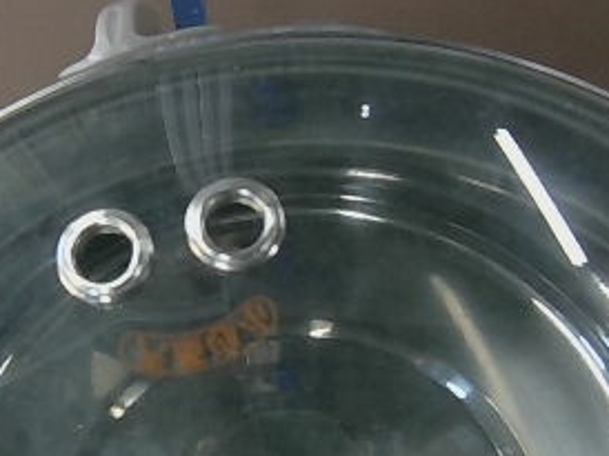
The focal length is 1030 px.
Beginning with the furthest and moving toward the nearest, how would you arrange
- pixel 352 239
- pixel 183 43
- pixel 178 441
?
pixel 178 441
pixel 352 239
pixel 183 43

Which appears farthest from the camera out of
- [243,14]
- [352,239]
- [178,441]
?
[243,14]

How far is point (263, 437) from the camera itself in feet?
0.902

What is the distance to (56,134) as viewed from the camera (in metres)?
0.196

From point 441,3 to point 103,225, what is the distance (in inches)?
5.82

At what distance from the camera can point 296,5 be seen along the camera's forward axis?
31.5 centimetres

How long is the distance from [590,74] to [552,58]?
0.012 m

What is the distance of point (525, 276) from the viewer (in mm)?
243

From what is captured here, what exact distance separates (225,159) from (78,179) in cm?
3.0

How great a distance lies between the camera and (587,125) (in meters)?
0.188

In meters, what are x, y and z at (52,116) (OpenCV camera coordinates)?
(-0.048, -0.021, 0.194)

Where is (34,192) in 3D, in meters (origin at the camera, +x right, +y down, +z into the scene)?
(-0.054, -0.007, 0.204)

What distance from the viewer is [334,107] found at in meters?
0.202

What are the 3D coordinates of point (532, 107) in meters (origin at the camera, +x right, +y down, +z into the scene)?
(0.041, -0.021, 0.190)

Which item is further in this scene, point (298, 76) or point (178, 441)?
point (178, 441)

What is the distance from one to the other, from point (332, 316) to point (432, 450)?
4.6 centimetres

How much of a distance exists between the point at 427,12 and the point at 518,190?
0.117 meters

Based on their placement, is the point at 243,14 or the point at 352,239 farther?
the point at 243,14

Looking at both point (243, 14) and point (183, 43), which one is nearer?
point (183, 43)

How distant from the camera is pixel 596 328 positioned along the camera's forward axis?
24.0 centimetres

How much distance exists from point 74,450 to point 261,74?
0.120 meters

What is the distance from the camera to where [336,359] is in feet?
0.887

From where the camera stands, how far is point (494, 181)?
0.213 meters
